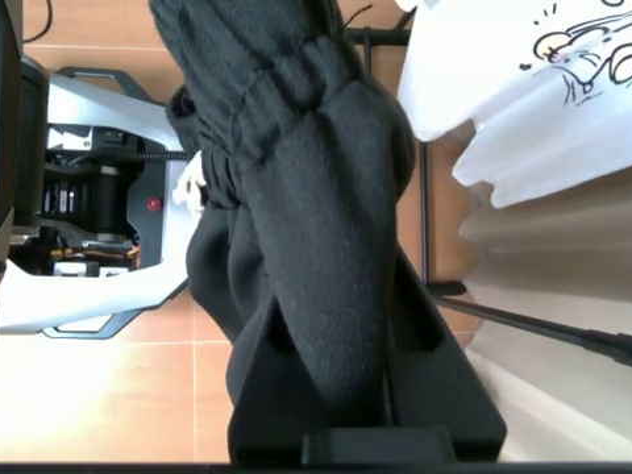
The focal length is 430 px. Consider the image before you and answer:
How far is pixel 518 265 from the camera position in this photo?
3.521 feet

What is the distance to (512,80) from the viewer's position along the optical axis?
0.626m

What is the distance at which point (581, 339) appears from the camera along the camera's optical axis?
1.712ft

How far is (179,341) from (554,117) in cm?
101.2

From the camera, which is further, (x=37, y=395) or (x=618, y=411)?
(x=37, y=395)

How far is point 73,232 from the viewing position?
2.994 ft

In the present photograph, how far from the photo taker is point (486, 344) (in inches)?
46.66

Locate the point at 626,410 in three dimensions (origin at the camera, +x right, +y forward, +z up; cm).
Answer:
(51.9, 71.8, -29.0)

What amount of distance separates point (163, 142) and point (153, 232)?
0.197 meters

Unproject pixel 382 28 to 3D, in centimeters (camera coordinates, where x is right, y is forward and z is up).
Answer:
(19.7, 126.8, 62.1)

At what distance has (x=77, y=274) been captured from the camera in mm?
974

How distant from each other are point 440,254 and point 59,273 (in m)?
1.002

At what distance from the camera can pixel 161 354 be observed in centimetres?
115.5

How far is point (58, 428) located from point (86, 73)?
36.02 inches

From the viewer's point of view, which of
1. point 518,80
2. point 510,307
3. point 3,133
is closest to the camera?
point 3,133

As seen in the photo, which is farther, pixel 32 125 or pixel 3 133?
pixel 32 125

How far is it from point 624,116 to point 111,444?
131.9cm

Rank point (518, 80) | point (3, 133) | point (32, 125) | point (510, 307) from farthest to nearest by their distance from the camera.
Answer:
point (510, 307)
point (518, 80)
point (32, 125)
point (3, 133)

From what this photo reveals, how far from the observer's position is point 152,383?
115.0 centimetres

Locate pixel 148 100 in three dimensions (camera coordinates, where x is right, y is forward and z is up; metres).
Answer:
(-0.377, 0.947, 0.307)

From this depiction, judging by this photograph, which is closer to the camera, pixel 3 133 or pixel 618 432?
pixel 3 133

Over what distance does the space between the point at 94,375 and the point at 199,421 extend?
0.310 metres

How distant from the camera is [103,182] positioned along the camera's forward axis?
93.6cm
